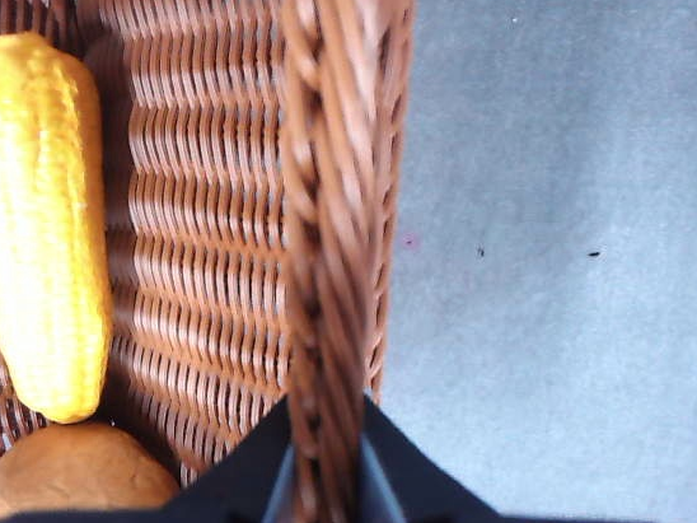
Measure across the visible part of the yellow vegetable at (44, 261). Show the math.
True size: about 13.7 cm
Opposite edges: (16, 35), (64, 421)
Size in pixels = sqrt((64 - 16)^2 + (421 - 35)^2) = 389 px
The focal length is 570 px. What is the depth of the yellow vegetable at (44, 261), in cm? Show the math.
Depth = focal length * true size / size in pixels = 570 * 13.7 / 389 = 20.1 cm
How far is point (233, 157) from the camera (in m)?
0.181
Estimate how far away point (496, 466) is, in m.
0.318
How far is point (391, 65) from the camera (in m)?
0.101
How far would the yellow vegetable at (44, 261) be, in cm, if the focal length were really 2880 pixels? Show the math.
Depth = focal length * true size / size in pixels = 2880 * 13.7 / 389 = 101.4 cm
